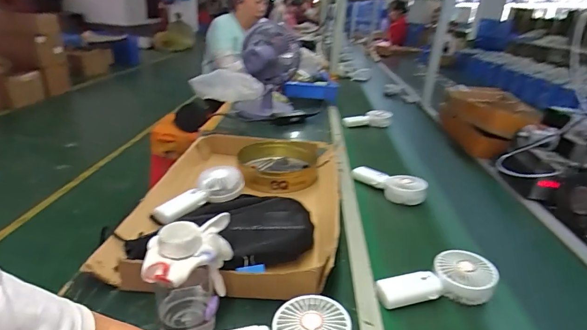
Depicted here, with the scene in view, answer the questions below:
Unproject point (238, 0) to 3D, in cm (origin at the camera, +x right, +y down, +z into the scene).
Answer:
(-24.4, -73.6, 167.5)

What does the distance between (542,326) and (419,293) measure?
0.963 ft

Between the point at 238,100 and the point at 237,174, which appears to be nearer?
the point at 237,174

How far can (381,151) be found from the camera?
4.179ft

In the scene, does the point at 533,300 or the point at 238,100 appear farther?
the point at 238,100

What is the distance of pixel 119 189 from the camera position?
214.6 cm

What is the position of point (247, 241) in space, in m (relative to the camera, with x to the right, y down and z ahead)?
(-0.069, 0.115, 0.546)

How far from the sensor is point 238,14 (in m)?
1.772

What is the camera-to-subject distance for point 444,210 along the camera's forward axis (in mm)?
861

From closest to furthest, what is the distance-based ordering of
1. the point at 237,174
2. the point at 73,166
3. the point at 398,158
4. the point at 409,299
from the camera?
1. the point at 409,299
2. the point at 237,174
3. the point at 398,158
4. the point at 73,166

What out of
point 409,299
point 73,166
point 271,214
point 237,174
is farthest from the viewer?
point 73,166

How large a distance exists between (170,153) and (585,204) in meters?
1.352

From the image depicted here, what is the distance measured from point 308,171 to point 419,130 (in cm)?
86.4

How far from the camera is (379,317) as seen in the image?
1.599ft

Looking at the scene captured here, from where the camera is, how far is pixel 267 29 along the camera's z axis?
1.201m

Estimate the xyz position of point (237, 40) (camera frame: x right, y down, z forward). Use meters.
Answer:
(-0.254, -0.568, 1.706)

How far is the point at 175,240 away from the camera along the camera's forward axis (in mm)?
375

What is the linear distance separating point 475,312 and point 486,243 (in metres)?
0.303

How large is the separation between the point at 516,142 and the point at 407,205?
430 millimetres

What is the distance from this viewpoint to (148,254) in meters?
0.393

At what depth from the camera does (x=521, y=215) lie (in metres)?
0.783

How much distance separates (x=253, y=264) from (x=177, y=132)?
1076 mm

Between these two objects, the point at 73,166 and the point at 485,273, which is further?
the point at 73,166
